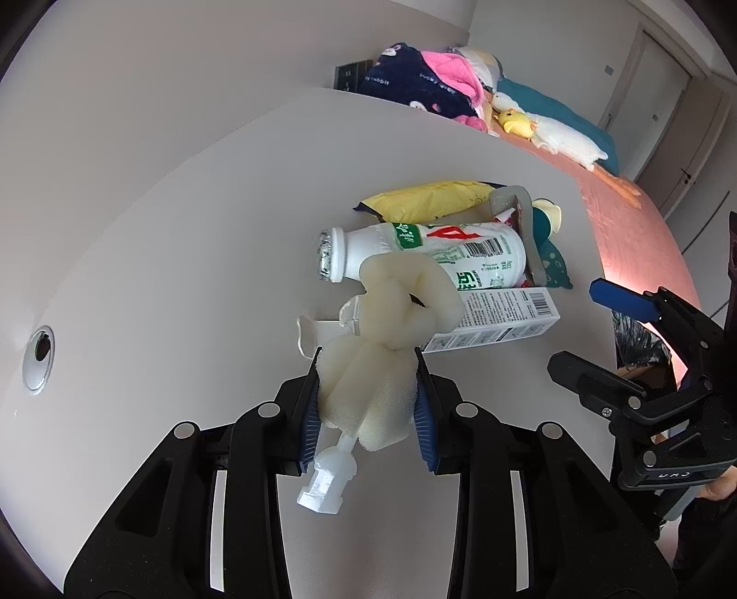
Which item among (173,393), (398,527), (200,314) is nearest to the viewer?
(398,527)

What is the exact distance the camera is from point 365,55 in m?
0.486

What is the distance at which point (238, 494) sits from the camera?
4.6 centimetres

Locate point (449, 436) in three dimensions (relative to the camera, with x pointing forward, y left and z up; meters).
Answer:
(0.069, -0.022, -0.039)

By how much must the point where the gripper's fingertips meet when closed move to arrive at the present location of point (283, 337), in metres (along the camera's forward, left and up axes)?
(0.033, 0.051, 0.009)

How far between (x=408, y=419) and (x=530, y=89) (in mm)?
2205

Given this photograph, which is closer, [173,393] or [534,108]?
[173,393]

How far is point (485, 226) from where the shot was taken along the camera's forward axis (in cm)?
18.9

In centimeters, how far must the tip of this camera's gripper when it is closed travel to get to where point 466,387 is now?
7.0

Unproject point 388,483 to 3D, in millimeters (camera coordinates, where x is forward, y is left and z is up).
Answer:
(125, -10, -99)

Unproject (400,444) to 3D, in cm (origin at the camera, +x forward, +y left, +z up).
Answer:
(13.8, -1.7, -8.1)

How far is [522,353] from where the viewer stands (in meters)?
0.177

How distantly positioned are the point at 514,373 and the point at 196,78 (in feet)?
1.330

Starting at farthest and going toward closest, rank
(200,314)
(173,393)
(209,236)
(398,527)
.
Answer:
(209,236), (200,314), (173,393), (398,527)

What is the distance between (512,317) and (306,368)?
0.127m

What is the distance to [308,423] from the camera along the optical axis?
77mm

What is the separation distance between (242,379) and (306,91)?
47.1 cm

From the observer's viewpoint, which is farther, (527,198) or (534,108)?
(534,108)

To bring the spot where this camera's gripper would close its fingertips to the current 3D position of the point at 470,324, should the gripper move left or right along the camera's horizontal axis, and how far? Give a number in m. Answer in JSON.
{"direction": "right", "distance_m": 0.056}

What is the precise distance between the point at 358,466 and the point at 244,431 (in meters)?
0.087

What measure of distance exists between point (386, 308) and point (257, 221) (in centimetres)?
16.6

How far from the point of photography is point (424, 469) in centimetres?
13.1

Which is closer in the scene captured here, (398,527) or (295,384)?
(295,384)

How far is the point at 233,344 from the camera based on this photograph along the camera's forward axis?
0.156 metres

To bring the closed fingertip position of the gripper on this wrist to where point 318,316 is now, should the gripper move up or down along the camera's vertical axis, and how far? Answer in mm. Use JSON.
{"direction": "up", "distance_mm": 21}

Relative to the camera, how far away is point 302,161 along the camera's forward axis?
26.8cm

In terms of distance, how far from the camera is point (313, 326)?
0.557ft
